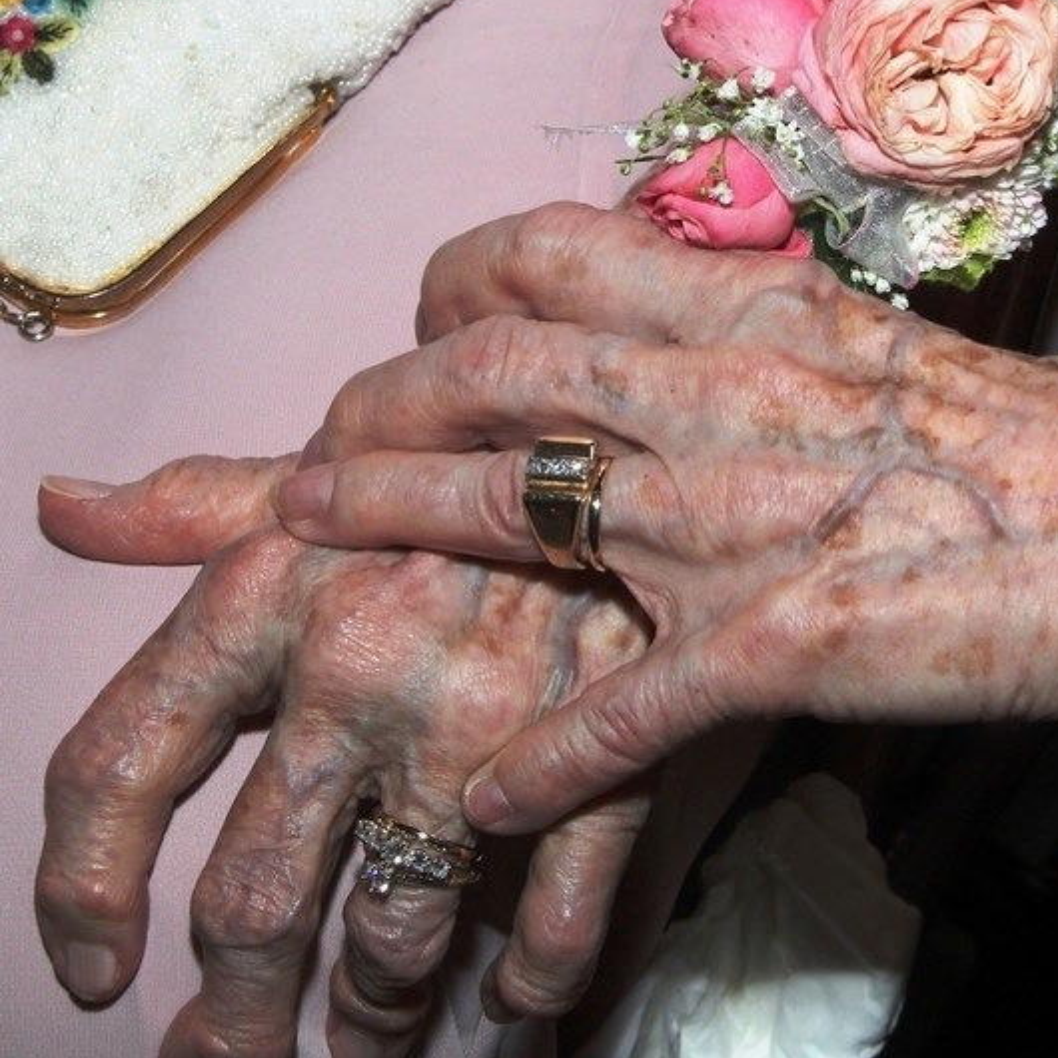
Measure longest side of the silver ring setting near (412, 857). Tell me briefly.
Tip to tip, the silver ring setting near (412, 857) measures about 2.1 cm.
